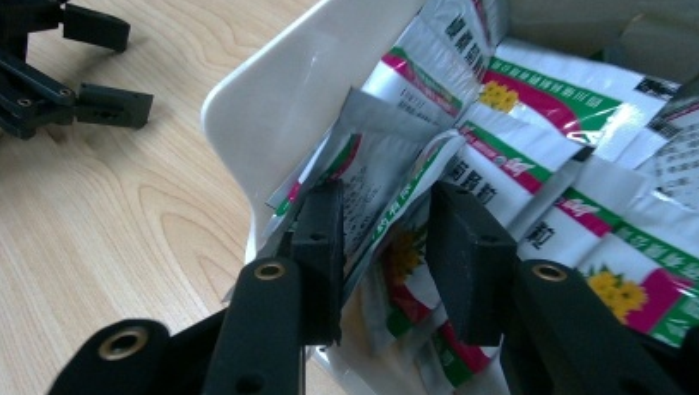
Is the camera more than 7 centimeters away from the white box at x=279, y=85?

Yes

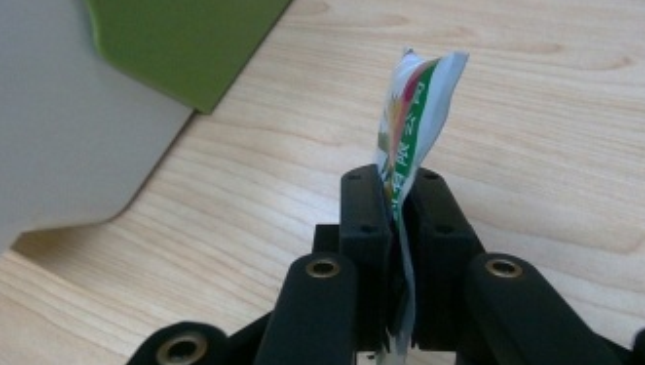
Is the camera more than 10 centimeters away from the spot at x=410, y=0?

Yes

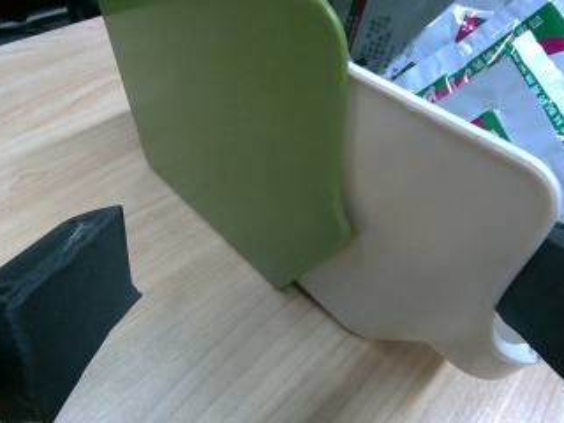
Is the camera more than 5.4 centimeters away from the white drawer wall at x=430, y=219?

Yes

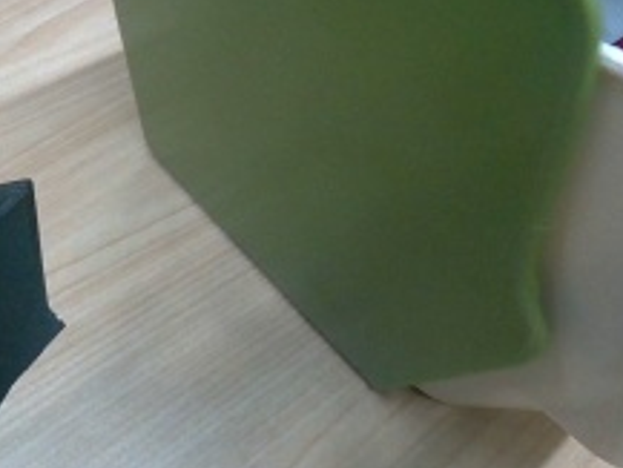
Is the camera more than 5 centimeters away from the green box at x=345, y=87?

Yes

